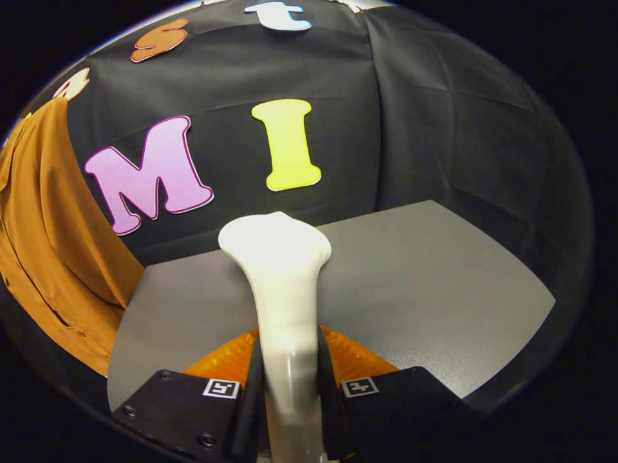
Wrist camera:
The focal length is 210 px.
**Question:** The grey table near (421, 276) closer than point (161, 285)? Answer yes or no.
**Answer:** yes

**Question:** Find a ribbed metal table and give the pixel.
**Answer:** No ribbed metal table in view, so I can't say.

